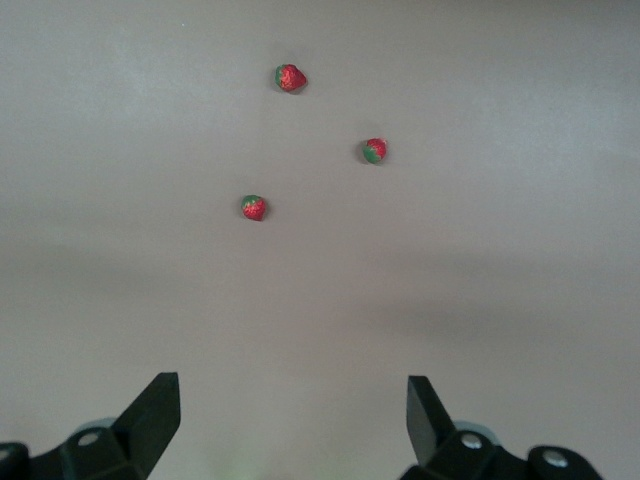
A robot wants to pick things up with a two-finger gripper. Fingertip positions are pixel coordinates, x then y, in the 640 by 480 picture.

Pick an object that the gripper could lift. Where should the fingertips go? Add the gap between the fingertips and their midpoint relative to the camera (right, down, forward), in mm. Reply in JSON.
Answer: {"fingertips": [[356, 144], [390, 155]], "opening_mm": 49, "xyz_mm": [69, -125, 527]}

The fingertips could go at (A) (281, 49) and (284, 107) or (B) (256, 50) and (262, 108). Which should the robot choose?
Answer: A

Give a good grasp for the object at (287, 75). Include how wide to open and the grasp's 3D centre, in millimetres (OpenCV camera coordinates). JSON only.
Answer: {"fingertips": [[289, 58], [290, 98]], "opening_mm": 51, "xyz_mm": [-43, -213, 505]}

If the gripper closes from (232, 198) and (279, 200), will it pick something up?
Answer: Yes

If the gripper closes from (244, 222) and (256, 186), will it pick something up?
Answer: Yes

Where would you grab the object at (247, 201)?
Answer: [[238, 207], [273, 207]]

